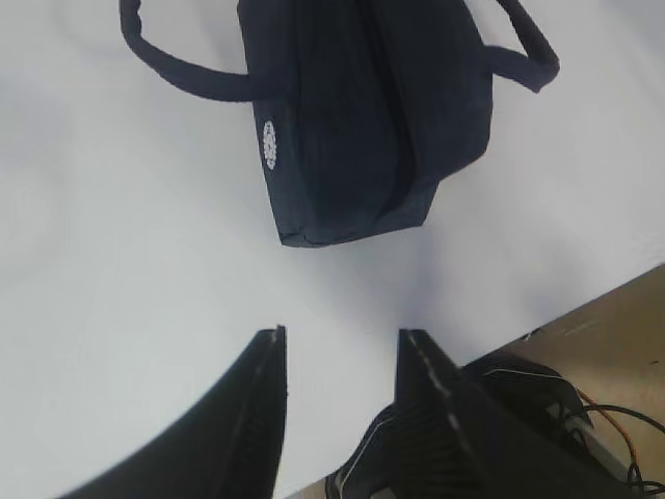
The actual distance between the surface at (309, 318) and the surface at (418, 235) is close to 4.5 inches.
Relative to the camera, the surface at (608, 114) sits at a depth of 18.2 inches.
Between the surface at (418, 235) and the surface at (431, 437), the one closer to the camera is the surface at (431, 437).
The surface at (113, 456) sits 14.9 inches from the camera.
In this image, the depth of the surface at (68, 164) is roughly 16.3 inches.
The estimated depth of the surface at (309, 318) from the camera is 16.2 inches.
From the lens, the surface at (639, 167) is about 17.9 inches away.
